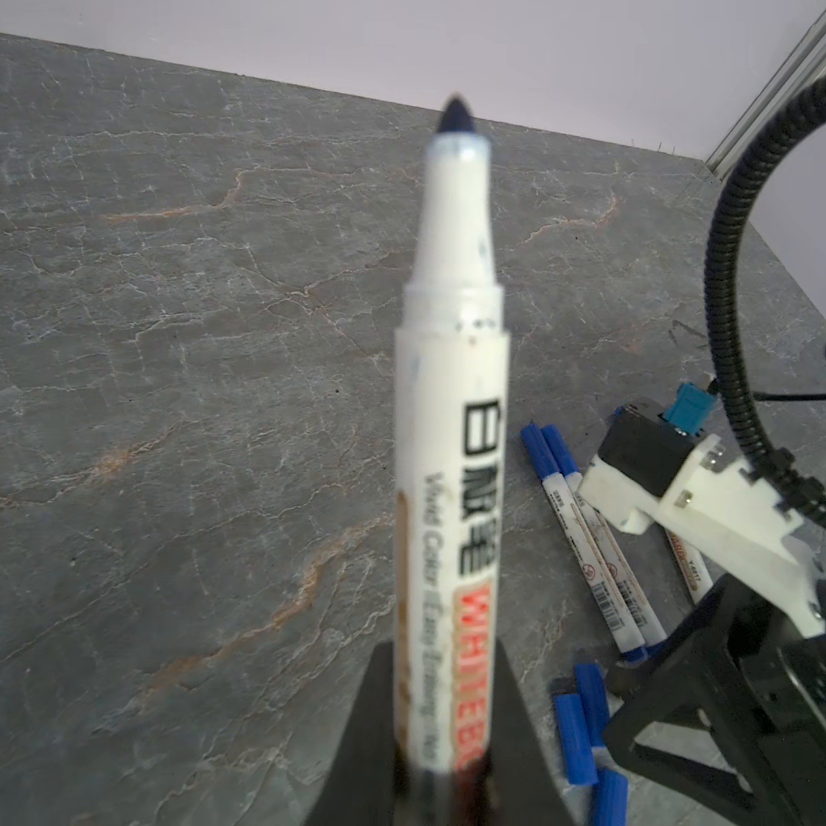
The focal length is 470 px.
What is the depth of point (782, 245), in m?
0.629
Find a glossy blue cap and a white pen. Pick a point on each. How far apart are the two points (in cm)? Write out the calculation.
Glossy blue cap: at (535, 442), depth ~ 30.2 cm
White pen: at (451, 342), depth ~ 5.0 cm
Offset across the image ~ 7.3 cm
Depth offset = 30.2 - 5.0 = 25.2 cm
Total distance = sqrt(offset across the image**2 + depth offset**2) = sqrt(7.3**2 + 25.2**2) = 26.2 cm
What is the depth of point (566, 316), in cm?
39.2
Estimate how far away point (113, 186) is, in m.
0.319
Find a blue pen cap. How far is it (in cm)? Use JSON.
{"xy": [580, 767], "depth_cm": 21.7}
